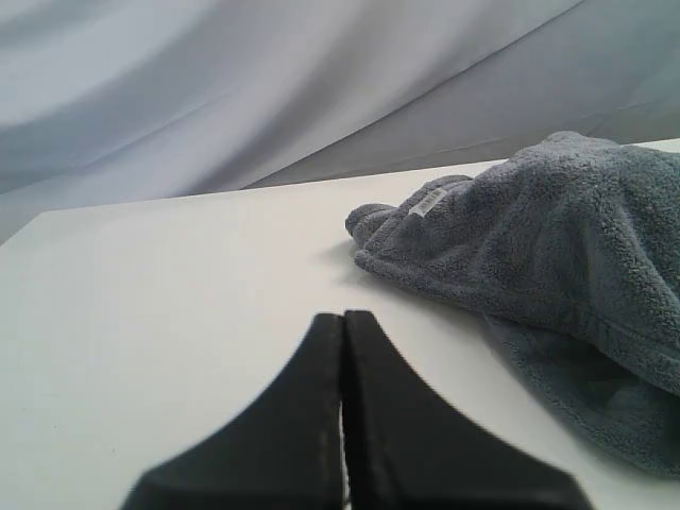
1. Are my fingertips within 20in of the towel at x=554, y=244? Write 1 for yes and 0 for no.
1
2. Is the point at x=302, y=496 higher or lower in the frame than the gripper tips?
lower
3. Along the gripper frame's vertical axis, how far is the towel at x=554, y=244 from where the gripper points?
down: 2.1in
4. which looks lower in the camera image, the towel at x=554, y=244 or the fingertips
the fingertips
